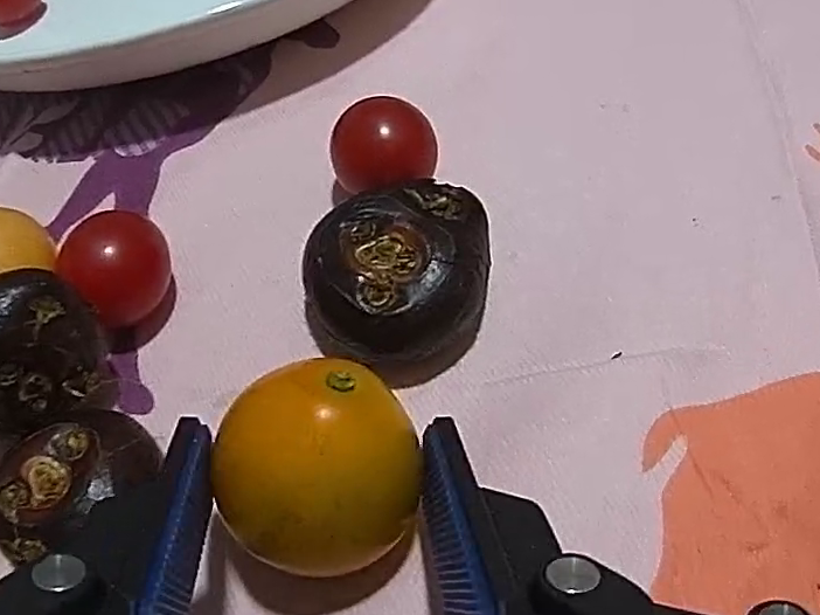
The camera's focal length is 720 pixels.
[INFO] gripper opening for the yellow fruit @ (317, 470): 36mm
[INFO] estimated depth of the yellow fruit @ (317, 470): 110mm
